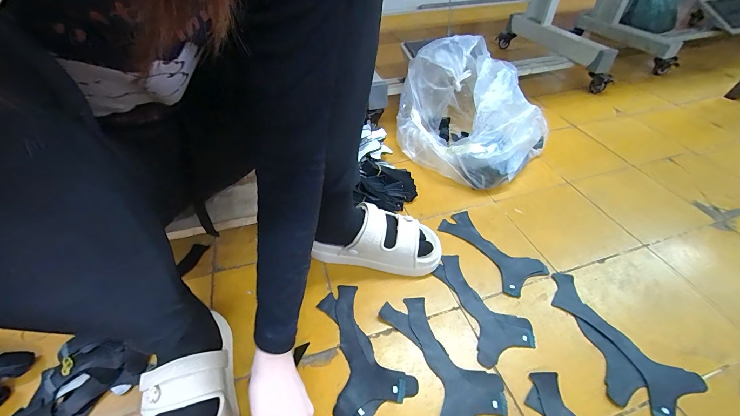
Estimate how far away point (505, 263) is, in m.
0.606
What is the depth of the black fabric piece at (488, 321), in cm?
53.1
